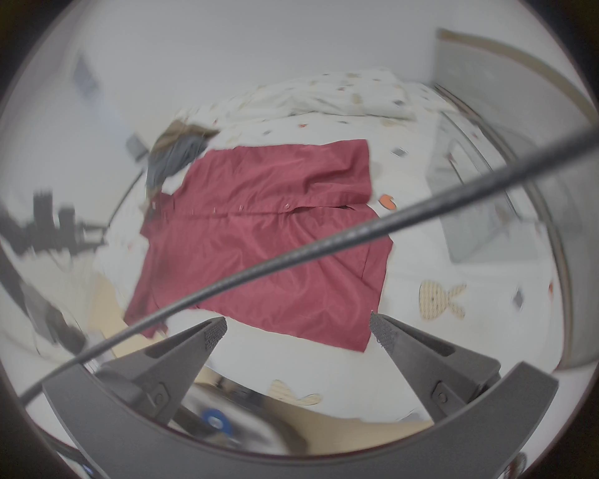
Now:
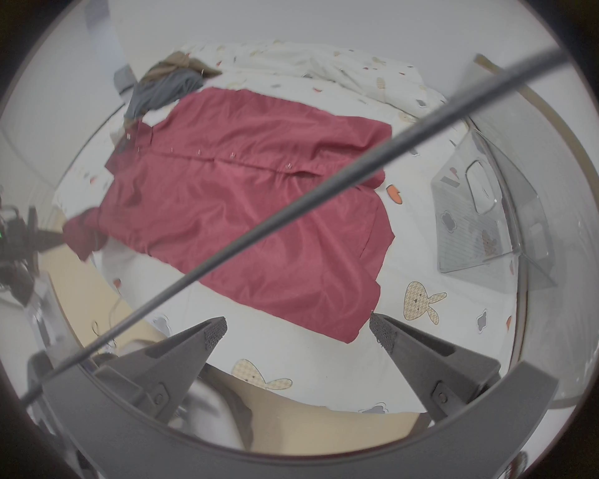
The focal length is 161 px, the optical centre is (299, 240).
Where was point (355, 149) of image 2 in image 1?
[340, 173]
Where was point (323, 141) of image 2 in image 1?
[310, 175]
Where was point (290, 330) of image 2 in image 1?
[311, 348]
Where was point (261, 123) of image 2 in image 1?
[258, 174]
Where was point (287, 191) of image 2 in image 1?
[289, 228]
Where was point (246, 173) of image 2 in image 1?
[254, 220]
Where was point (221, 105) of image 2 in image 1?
[224, 165]
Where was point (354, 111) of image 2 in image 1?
[337, 134]
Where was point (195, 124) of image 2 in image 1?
[206, 186]
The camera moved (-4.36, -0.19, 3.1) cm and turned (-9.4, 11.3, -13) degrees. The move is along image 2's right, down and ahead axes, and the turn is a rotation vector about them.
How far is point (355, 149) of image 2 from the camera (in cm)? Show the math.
Match in image 1: (340, 173)
Lens distortion: too large to triangulate
Depth by eye ≈ 25.5 cm
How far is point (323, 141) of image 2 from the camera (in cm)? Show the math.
Match in image 1: (310, 175)
Lens distortion: too large to triangulate
Depth by eye ≈ 24.8 cm
